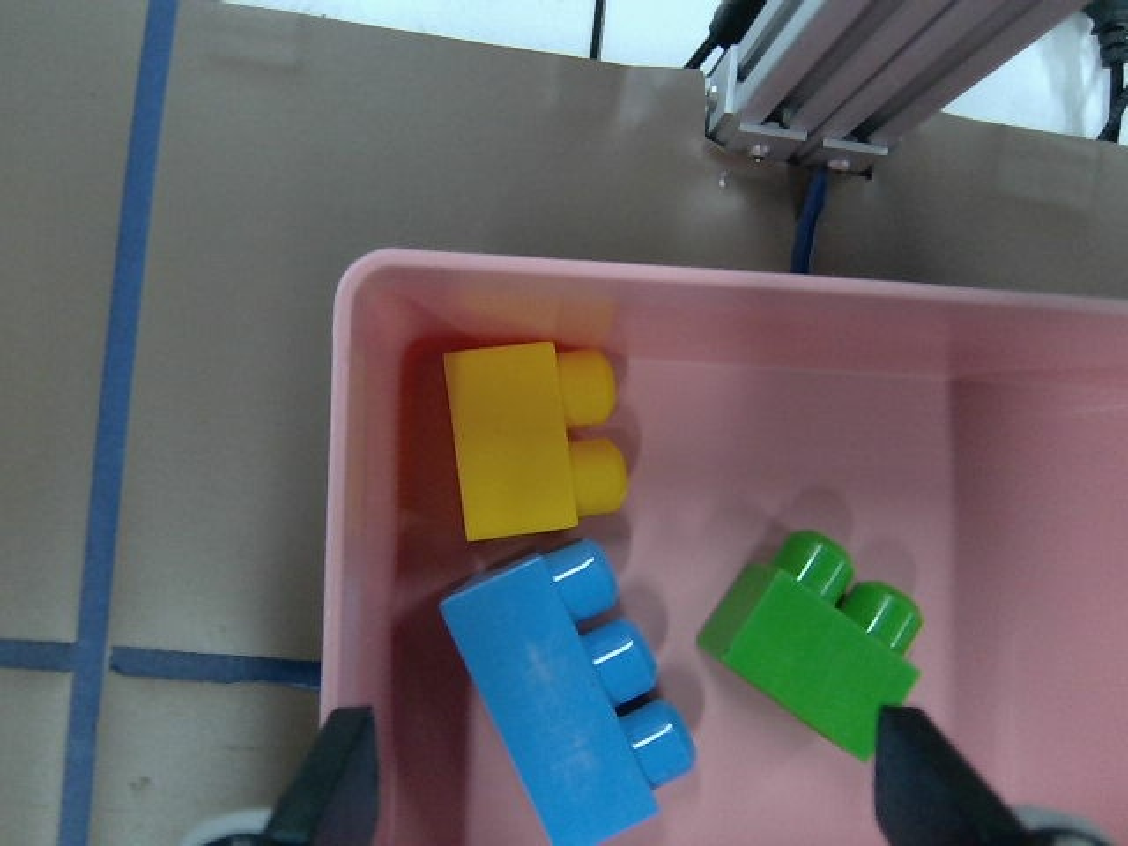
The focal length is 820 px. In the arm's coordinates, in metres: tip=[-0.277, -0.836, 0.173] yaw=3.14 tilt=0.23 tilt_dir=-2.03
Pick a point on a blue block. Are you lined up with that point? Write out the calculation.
Blue block: at (550, 679)
Spot straight below the gripper: (574, 629)
Error right in the image ≈ -0.008 m
Error up in the image ≈ -0.017 m
Image right, in the arm's axes = (cos(yaw), sin(yaw)) = (cos(3.14), sin(3.14)) = (-1.000, 0.002)
Image up, in the arm's axes = (-sin(yaw), cos(yaw)) = (-0.002, -1.000)
Move = error right × image right + error up × image up = -0.008 × (-1.000, 0.002) + (-0.017) × (-0.002, -1.000) = (0.008, 0.017) m
Goal = tip + move = (-0.277, -0.836) + (0.008, 0.017) = (-0.269, -0.819) m
Length of the move = √(0.008² + 0.017²) = 0.019 m
Lined up (within 0.02 m)? 0.019 < 0.02, so yes
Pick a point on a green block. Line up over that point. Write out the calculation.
Green block: at (820, 647)
Spot straight below the gripper: (574, 629)
Error right in the image ≈ 0.086 m
Error up in the image ≈ -0.010 m
Image right, in the arm's axes = (cos(yaw), sin(yaw)) = (cos(3.14), sin(3.14)) = (-1.000, 0.002)
Image up, in the arm's axes = (-sin(yaw), cos(yaw)) = (-0.002, -1.000)
Move = error right × image right + error up × image up = 0.086 × (-1.000, 0.002) + (-0.010) × (-0.002, -1.000) = (-0.086, 0.010) m
Goal = tip + move = (-0.277, -0.836) + (-0.086, 0.010) = (-0.363, -0.826) m
Length of the move = √((-0.086)² + 0.010²) = 0.087 m
Lined up before moving (within 0.02 m)? 0.087 ≥ 0.02, so no
